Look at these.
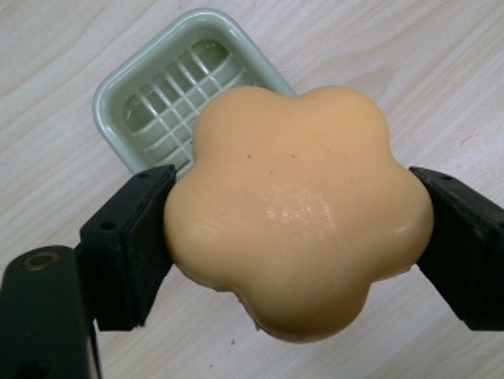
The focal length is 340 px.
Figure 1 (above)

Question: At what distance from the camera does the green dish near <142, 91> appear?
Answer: 17.9 cm

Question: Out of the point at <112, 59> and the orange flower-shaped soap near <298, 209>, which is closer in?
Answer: The orange flower-shaped soap near <298, 209>

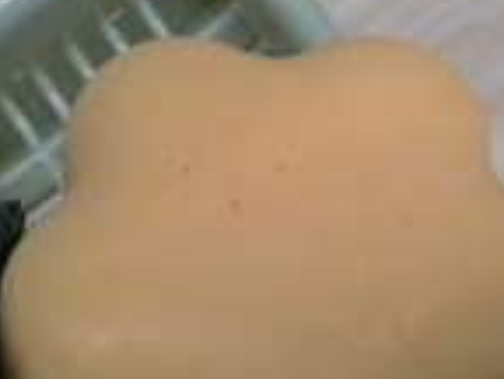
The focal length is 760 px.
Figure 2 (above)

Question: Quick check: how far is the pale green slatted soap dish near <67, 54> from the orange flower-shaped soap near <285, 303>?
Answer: 10.6 cm

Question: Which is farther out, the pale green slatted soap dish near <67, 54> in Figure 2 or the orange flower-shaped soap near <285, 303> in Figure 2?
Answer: The pale green slatted soap dish

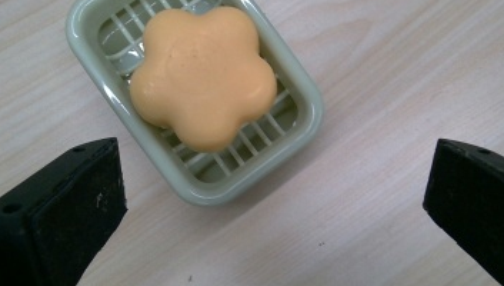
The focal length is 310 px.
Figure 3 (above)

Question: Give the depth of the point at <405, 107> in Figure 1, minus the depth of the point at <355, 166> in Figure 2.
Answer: 11.6 cm

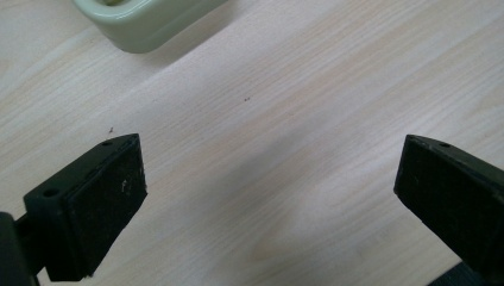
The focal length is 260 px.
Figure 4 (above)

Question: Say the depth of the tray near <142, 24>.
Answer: 12.3 cm

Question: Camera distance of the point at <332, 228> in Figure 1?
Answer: 6.8 cm

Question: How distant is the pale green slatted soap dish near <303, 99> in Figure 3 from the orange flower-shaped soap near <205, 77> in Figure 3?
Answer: 4.9 cm

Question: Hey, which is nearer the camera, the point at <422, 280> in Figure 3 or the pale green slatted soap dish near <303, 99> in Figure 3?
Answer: The pale green slatted soap dish near <303, 99> in Figure 3

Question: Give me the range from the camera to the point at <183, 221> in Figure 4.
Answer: 14.5 cm

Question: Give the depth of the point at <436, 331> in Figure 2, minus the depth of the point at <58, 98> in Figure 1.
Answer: -13.1 cm

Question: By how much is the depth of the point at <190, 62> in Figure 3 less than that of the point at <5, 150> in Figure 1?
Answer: 7.1 cm

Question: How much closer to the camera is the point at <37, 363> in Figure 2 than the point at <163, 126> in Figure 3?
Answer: 7.4 cm

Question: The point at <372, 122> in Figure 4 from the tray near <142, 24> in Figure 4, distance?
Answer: 13.3 cm

